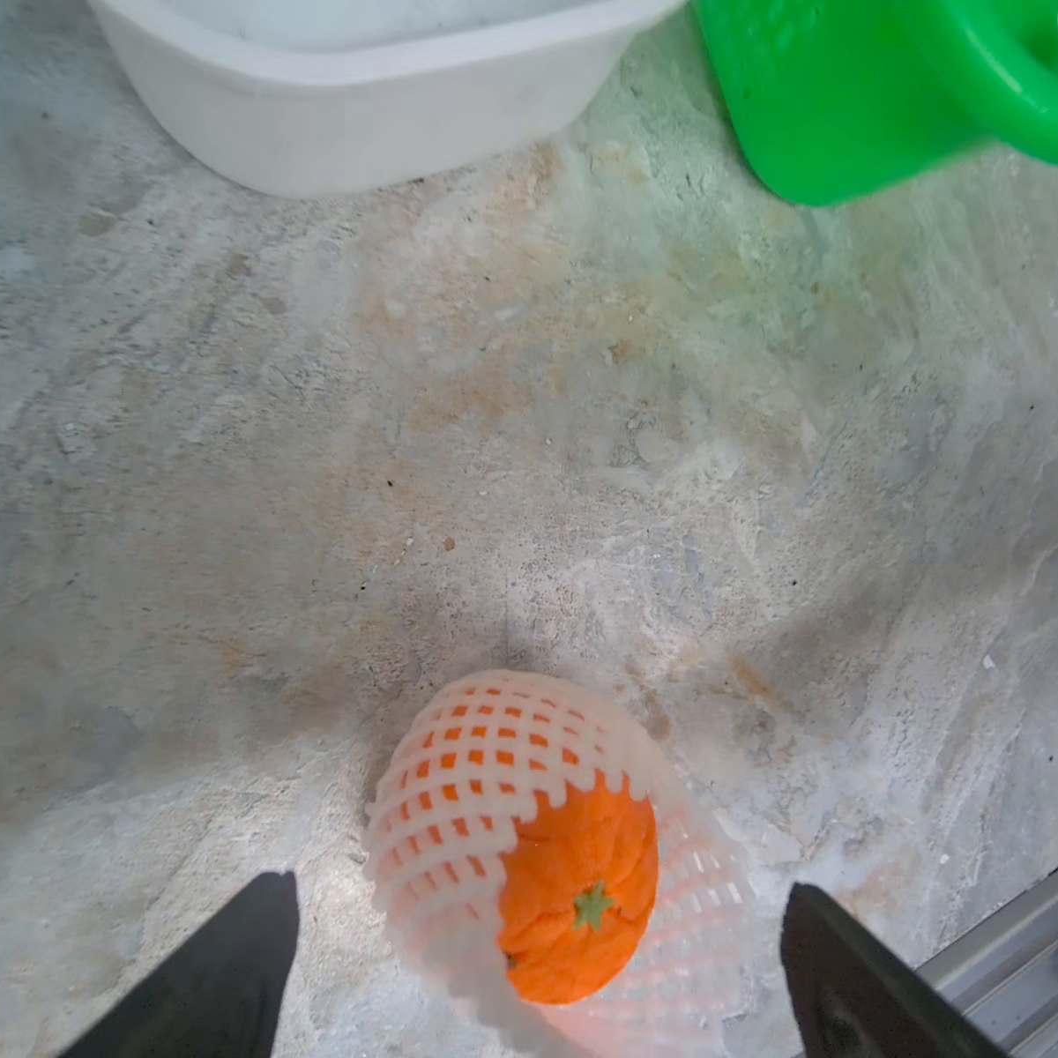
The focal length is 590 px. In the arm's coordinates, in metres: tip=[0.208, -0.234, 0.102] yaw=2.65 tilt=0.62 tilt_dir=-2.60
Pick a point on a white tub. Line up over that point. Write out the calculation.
White tub: at (320, 97)
Going straight down, the gripper lands at: (502, 828)
Gap right in the picture ≈ -0.037 m
Gap up in the picture ≈ 0.135 m
Picture right, in the arm's axes = (cos(yaw), sin(yaw)) = (cos(2.65), sin(2.65)) = (-0.882, 0.472)
Picture up, in the arm's axes = (-sin(yaw), cos(yaw)) = (-0.472, -0.882)
Move = gap right × picture right + gap up × picture up = -0.037 × (-0.882, 0.472) + 0.135 × (-0.472, -0.882) = (-0.031, -0.137) m
Target = tip + move = (0.208, -0.234) + (-0.031, -0.137) = (0.177, -0.371) m
Distance to move = √((-0.031)² + (-0.137)²) = 0.140 m
Lined up already (within 0.02 m)? 0.140 ≥ 0.02, so no
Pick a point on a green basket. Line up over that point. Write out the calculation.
Green basket: at (867, 90)
Going straight down, the gripper lands at: (502, 828)
Gap right in the picture ≈ 0.105 m
Gap up in the picture ≈ 0.175 m
Picture right, in the arm's axes = (cos(yaw), sin(yaw)) = (cos(2.65), sin(2.65)) = (-0.882, 0.472)
Picture up, in the arm's axes = (-sin(yaw), cos(yaw)) = (-0.472, -0.882)
Move = gap right × picture right + gap up × picture up = 0.105 × (-0.882, 0.472) + 0.175 × (-0.472, -0.882) = (-0.175, -0.105) m
Target = tip + move = (0.208, -0.234) + (-0.175, -0.105) = (0.033, -0.339) m
Distance to move = √((-0.175)² + (-0.105)²) = 0.204 m
Lined up already (within 0.02 m)? 0.204 ≥ 0.02, so no
